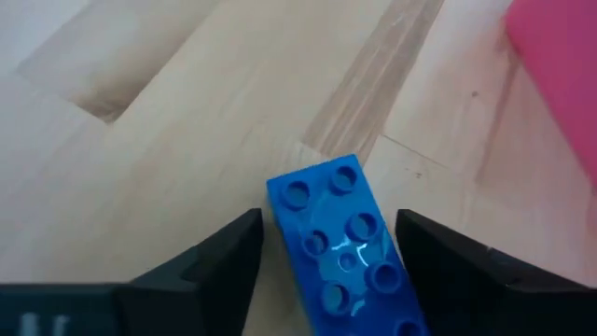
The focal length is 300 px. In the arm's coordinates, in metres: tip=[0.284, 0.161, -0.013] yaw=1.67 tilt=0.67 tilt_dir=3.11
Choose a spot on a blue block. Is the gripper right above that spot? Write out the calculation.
Blue block: at (344, 241)
Spot straight below the gripper: (329, 221)
Error right in the image ~ 0.000 m
Error up in the image ~ -0.009 m
Image right, in the arm's axes = (cos(yaw), sin(yaw)) = (cos(1.67), sin(1.67)) = (-0.099, 0.995)
Image up, in the arm's axes = (-sin(yaw), cos(yaw)) = (-0.995, -0.099)
Move = error right * image right + error up * image up = 0.000 * (-0.099, 0.995) + (-0.009) * (-0.995, -0.099) = (0.009, 0.001) m
Target = tip + move = (0.284, 0.161) + (0.009, 0.001) = (0.293, 0.162) m
Length of the move = sqrt(0.009**2 + 0.001**2) = 0.009 m
Lined up (within 0.02 m)? 0.009 < 0.02, so yes
